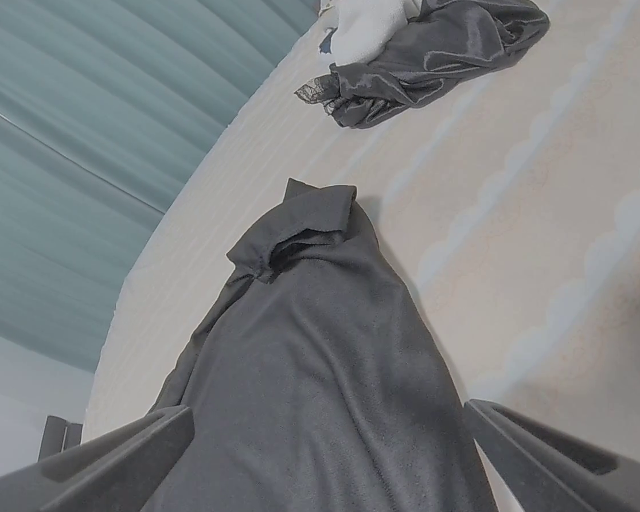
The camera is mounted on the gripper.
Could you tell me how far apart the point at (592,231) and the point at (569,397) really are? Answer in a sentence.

The distance separating the point at (592,231) and the point at (569,397) is roughly 7.7 cm.

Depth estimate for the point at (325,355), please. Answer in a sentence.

The distance between the camera and the point at (325,355) comes out to 19.0 cm.

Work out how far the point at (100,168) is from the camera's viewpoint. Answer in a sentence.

The camera is separated from the point at (100,168) by 131.5 cm.

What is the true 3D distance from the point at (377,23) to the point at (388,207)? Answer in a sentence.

The point at (377,23) and the point at (388,207) sit about 21.7 cm from each other.

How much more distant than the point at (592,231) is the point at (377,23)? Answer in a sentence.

The depth gap between the point at (592,231) and the farther point at (377,23) is 15.7 cm.

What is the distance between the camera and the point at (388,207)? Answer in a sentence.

In camera coordinates, the point at (388,207) has a depth of 22.4 cm.

